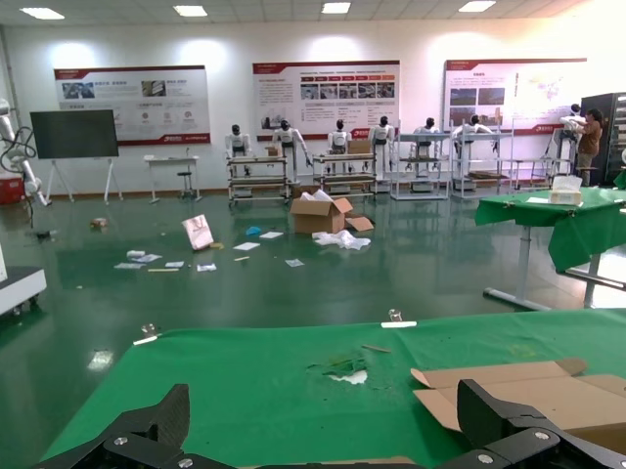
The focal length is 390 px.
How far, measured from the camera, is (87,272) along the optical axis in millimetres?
3606

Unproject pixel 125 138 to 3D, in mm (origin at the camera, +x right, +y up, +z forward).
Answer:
(-4168, 2133, 8602)

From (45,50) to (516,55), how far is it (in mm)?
10275

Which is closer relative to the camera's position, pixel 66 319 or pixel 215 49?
pixel 66 319

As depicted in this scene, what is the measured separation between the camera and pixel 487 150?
319.20 inches

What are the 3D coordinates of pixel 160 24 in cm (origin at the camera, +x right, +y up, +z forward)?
(-321.3, 446.9, 816.3)

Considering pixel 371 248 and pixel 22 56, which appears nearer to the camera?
pixel 371 248

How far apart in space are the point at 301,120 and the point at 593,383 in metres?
8.629

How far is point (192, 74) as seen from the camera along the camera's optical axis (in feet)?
27.675

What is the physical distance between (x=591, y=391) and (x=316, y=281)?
2688 millimetres

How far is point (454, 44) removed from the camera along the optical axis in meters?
8.443

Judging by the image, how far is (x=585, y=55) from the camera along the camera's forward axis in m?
8.500

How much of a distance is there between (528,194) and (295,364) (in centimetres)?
251.5

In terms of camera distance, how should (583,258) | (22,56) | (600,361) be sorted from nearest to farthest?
(600,361) → (583,258) → (22,56)

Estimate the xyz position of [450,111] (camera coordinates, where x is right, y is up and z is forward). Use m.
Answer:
(3.181, 2.749, 8.682)

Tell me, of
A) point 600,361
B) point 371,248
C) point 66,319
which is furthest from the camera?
point 371,248

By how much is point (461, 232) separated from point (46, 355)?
4198mm

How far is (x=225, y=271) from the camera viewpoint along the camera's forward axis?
11.667 feet

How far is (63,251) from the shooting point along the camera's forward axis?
4263 mm

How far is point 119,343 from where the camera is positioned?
233.7 cm

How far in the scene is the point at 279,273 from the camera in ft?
11.312

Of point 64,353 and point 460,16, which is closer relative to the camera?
point 64,353

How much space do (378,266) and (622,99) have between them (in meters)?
8.022
